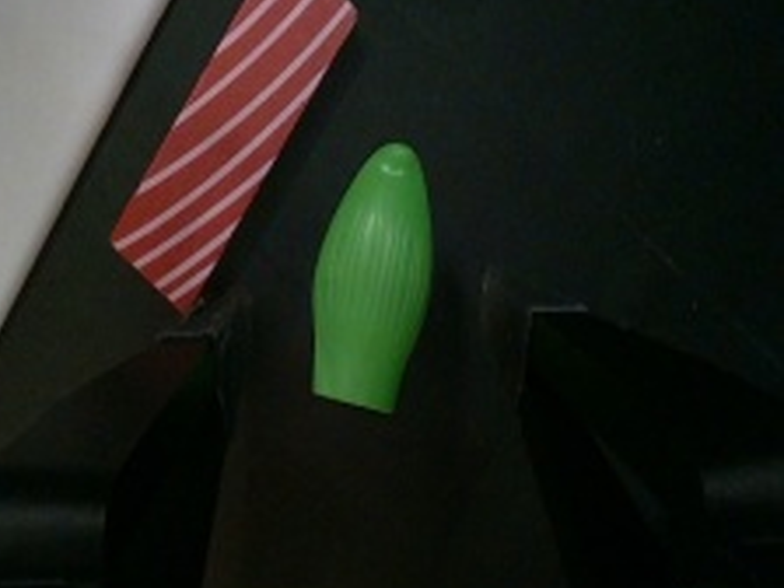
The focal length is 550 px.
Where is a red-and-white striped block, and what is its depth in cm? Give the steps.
Position in the image: (243, 120)
Edge pixels: (190, 99), (278, 149)
Apparent size = sqrt((278 - 190)^2 + (149 - 99)^2) = 101 px
Real size: about 2.6 cm
Depth = focal length * real size / apparent size = 550 * 2.6 / 101 = 14.2 cm
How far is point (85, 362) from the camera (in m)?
0.154
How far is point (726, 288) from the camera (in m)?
0.173
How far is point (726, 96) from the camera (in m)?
0.168
